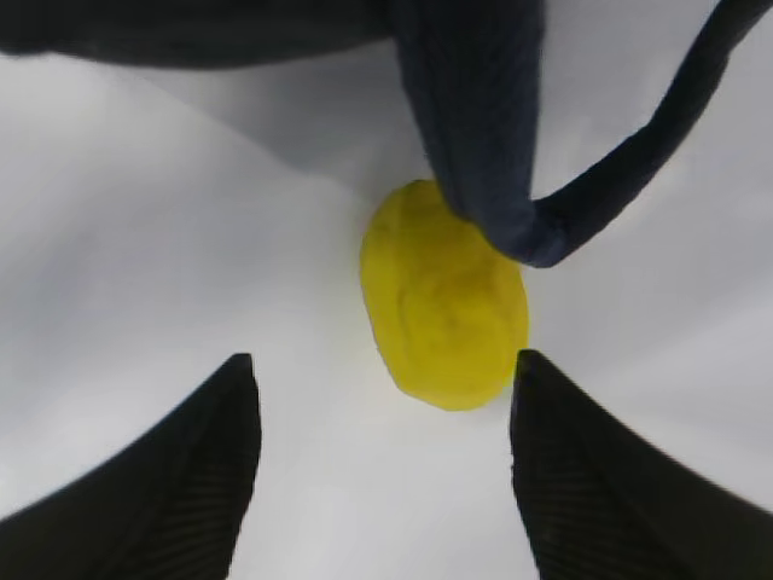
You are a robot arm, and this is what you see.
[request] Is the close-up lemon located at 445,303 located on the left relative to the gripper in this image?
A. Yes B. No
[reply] B
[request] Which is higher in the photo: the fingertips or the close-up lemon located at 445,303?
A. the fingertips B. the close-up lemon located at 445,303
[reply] B
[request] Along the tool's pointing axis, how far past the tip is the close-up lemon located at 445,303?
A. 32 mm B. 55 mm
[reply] B
